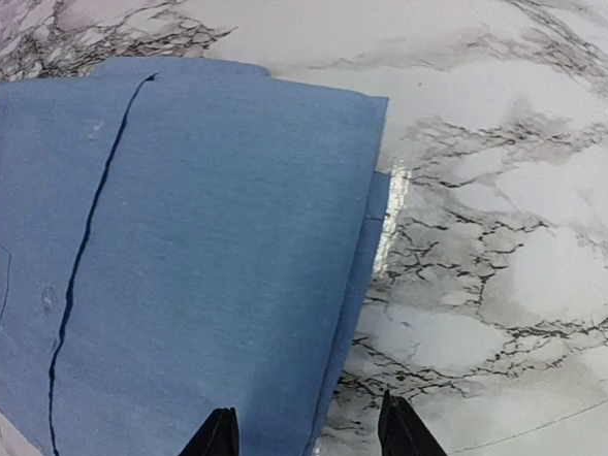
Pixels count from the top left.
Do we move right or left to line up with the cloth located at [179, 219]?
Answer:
left
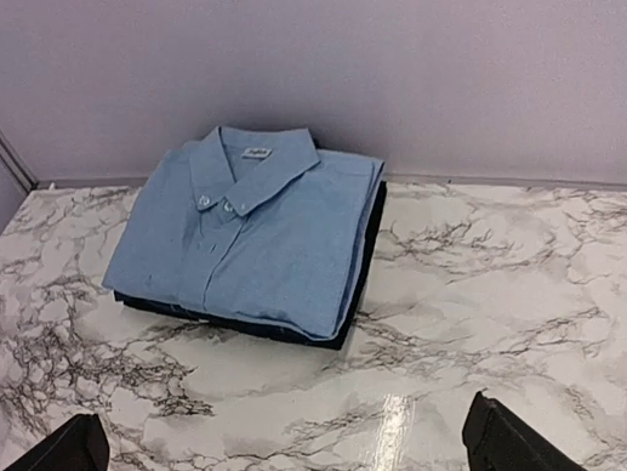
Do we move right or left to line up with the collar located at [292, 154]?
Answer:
right
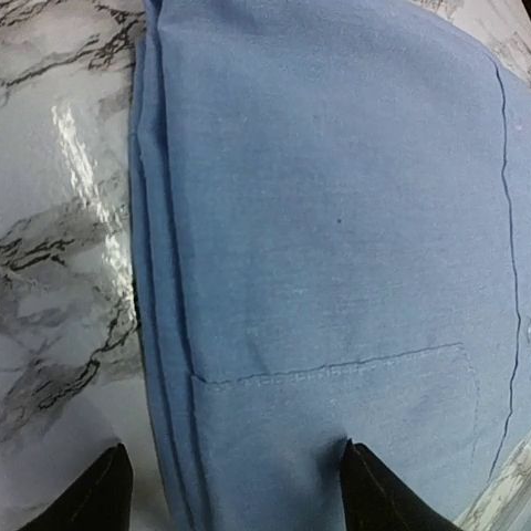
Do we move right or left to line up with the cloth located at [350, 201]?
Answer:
right
